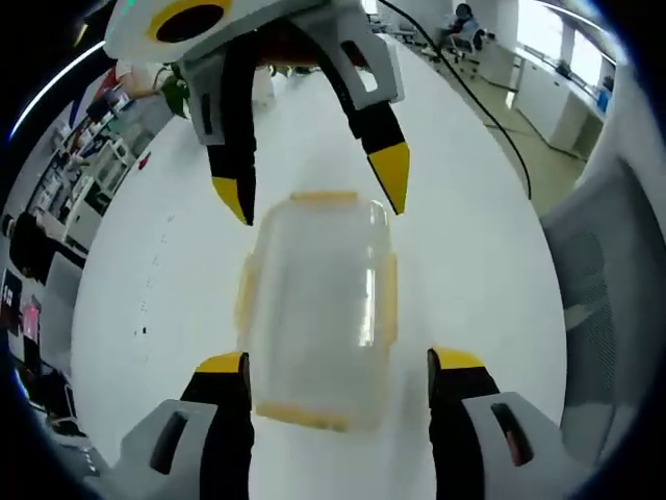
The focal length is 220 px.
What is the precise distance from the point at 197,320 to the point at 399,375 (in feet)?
0.790

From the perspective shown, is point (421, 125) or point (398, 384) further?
point (421, 125)

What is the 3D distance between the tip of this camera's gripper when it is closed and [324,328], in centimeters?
8.6

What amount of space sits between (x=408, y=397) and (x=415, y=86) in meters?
0.610

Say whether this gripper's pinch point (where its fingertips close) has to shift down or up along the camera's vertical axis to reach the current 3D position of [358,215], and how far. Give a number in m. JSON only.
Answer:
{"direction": "up", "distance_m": 0.093}

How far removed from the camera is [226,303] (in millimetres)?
231

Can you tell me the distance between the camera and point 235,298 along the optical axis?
233 millimetres

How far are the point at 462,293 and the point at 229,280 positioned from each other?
0.264m

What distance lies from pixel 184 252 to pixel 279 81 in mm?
627

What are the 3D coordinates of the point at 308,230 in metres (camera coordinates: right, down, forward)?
(-0.036, -0.024, 0.260)

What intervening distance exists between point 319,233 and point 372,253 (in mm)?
65

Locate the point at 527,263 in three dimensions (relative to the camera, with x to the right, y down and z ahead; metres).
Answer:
(0.229, 0.015, 0.196)

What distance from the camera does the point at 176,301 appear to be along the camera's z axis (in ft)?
0.795

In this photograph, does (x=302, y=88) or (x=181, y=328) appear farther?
(x=302, y=88)

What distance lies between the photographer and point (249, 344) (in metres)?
0.207

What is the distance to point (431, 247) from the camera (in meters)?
0.227

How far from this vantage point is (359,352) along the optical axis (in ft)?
0.625

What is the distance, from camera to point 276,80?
57.0 centimetres

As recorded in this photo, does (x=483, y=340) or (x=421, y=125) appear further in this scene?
(x=421, y=125)

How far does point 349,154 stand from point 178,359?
0.379m

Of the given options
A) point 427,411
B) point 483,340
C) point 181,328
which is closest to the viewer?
point 427,411

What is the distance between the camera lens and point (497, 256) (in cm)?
20.8

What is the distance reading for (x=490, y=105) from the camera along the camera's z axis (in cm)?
169.7

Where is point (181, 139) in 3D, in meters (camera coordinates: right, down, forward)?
(-0.500, -0.354, 0.501)

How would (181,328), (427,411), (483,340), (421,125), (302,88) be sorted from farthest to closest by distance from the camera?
(302,88) > (421,125) > (181,328) > (483,340) > (427,411)

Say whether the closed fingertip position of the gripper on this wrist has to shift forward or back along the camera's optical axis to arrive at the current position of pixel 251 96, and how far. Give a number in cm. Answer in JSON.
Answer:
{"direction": "back", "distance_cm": 2.1}

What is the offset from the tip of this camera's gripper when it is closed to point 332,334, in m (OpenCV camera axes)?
(-0.004, 0.030, 0.077)
